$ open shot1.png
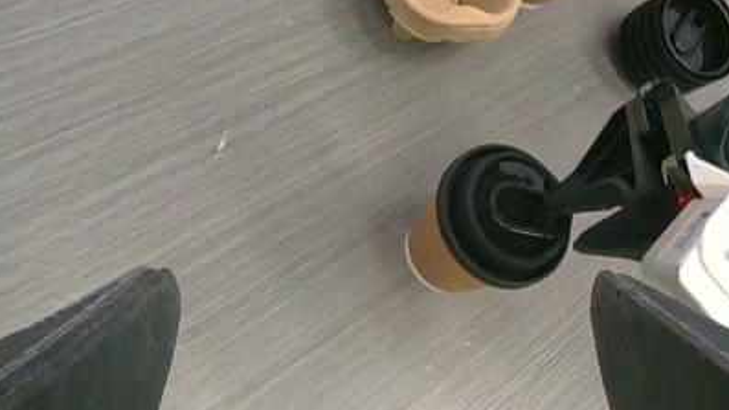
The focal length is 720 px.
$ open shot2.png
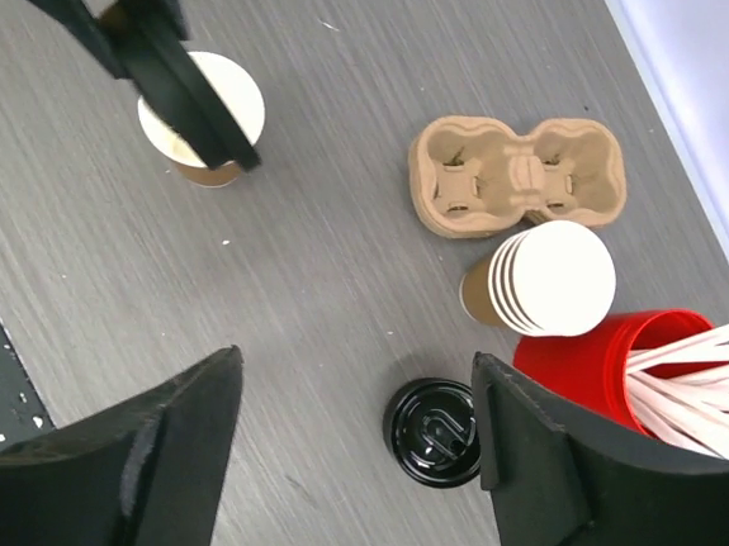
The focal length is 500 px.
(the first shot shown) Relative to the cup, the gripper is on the left.
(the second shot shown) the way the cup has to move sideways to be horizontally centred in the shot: right.
